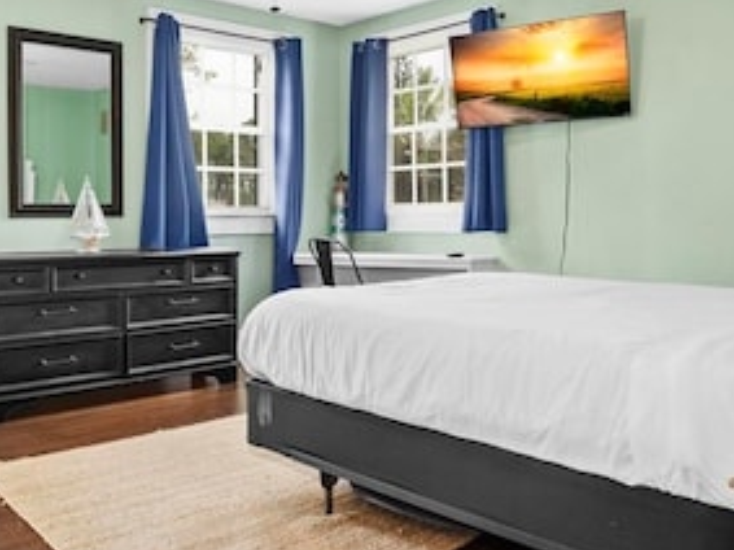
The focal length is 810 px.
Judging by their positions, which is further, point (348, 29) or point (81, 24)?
point (348, 29)

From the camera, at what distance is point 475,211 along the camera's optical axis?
5.37 meters

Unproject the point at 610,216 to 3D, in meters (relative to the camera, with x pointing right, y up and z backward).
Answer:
(1.40, 0.36, -4.90)

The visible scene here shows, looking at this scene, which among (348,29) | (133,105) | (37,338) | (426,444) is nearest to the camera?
(426,444)

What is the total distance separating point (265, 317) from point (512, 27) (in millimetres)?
3058

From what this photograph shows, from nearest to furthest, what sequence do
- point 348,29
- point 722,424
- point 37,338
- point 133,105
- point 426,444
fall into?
point 722,424
point 426,444
point 37,338
point 133,105
point 348,29

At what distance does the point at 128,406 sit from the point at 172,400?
26 cm

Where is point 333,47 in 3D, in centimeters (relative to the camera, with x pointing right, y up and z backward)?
(-28, 184, -639)

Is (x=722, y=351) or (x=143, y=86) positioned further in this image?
(x=143, y=86)

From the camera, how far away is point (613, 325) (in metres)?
2.40

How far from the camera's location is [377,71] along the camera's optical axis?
19.8ft

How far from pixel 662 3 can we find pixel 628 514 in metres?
3.39

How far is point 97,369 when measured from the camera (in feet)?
14.6

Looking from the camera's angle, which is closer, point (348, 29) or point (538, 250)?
point (538, 250)

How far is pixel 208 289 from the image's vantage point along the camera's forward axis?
16.4 ft

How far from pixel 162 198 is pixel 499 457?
11.3 feet

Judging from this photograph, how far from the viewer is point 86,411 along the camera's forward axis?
435cm

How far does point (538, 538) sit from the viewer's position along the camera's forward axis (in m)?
2.28

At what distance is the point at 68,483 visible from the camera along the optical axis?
3168 millimetres

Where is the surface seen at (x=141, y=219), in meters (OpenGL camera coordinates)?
(-1.49, 0.37, -5.18)

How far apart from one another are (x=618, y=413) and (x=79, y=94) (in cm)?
394

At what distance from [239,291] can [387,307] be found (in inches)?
128

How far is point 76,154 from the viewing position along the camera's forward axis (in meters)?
4.86
